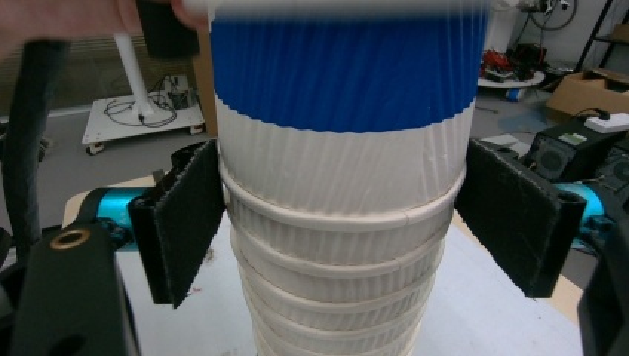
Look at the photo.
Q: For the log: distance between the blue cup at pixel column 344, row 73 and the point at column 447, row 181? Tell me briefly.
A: Approximately 0.041m.
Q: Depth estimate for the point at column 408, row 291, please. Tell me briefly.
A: Roughly 0.094m.
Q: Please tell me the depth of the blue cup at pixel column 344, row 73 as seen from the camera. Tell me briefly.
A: Roughly 0.061m.
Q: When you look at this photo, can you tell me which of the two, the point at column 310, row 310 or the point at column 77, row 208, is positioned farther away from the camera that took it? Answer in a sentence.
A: The point at column 77, row 208, it's more distant.
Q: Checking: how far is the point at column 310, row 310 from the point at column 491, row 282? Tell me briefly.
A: Around 0.386m.
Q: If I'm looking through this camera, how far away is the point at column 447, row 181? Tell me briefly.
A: 0.082m or so.
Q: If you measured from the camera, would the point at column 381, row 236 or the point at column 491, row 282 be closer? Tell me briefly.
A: The point at column 381, row 236, I think.
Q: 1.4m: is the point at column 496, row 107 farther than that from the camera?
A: Yes.
